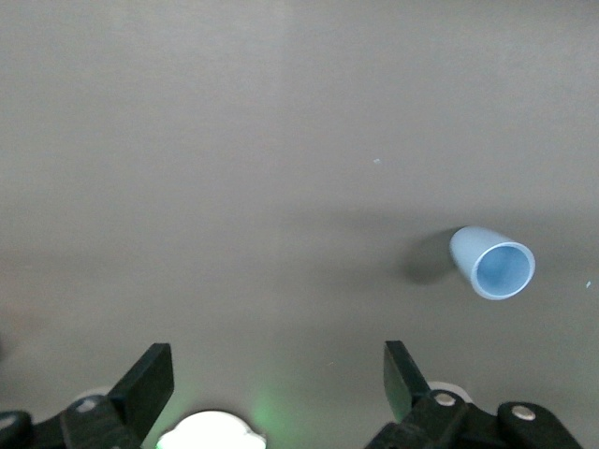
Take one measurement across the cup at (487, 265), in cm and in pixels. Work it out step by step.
Actual size ≈ 8.3 cm
Edge pixels: (475, 291), (502, 235)
Size in pixels = √((502 − 475)² + (291 − 235)²) = 62 px
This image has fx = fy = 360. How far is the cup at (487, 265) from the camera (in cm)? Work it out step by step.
Depth = focal length × actual size / size in pixels = 360 × 8.3 / 62 = 48.2 cm
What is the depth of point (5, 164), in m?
0.501
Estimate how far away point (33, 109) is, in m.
0.479
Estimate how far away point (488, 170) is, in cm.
52.2
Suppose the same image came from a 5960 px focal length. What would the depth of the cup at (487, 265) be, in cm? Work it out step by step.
Depth = focal length × actual size / size in pixels = 5960 × 8.3 / 62 = 797.9 cm
